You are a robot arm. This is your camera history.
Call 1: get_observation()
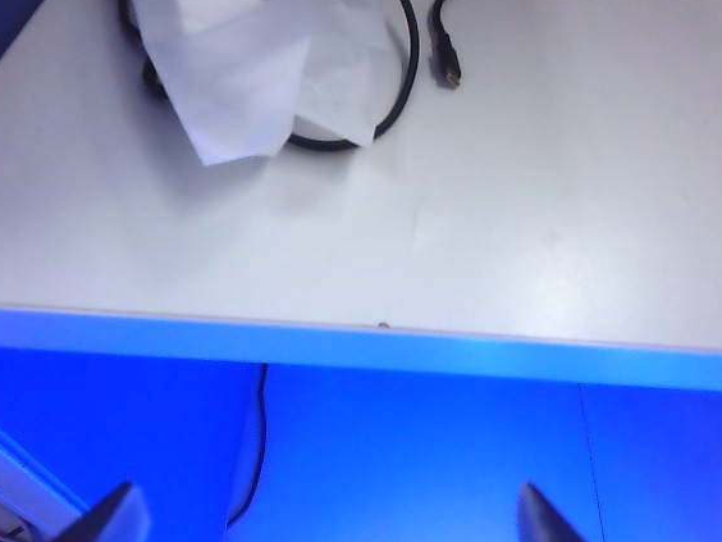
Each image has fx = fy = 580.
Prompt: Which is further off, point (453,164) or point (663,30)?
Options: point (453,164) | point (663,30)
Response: point (663,30)

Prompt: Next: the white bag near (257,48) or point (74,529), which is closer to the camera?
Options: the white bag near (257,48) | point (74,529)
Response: point (74,529)

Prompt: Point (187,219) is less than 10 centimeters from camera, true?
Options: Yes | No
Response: No

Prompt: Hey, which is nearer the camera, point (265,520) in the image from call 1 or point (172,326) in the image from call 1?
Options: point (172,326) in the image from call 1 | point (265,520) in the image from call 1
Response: point (172,326) in the image from call 1

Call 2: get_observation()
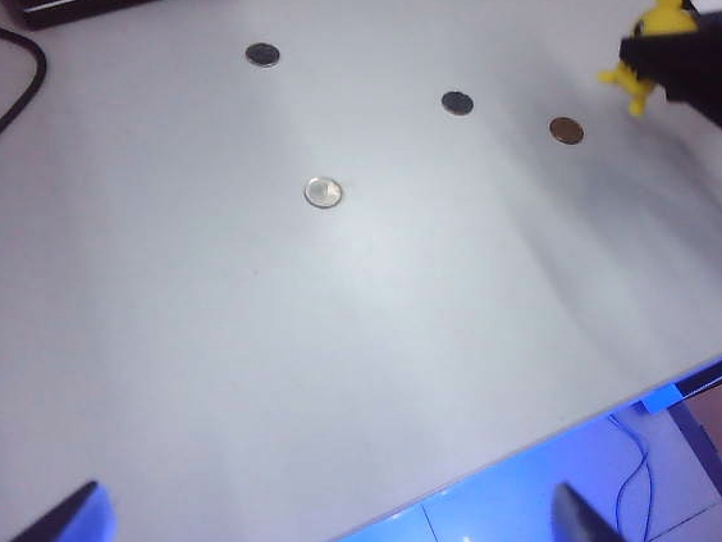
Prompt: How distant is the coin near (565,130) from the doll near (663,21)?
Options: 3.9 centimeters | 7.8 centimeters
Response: 7.8 centimeters

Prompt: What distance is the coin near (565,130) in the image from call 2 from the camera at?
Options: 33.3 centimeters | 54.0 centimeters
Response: 33.3 centimeters

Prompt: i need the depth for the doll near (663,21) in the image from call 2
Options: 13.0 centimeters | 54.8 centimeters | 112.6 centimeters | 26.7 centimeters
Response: 26.7 centimeters

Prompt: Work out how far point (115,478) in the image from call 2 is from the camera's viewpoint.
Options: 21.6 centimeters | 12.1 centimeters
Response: 21.6 centimeters

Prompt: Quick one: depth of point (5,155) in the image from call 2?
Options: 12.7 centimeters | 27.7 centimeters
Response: 27.7 centimeters

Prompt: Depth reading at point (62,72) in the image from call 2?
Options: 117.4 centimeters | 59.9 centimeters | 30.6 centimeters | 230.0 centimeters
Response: 30.6 centimeters

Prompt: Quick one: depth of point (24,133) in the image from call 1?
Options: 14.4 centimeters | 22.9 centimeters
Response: 22.9 centimeters

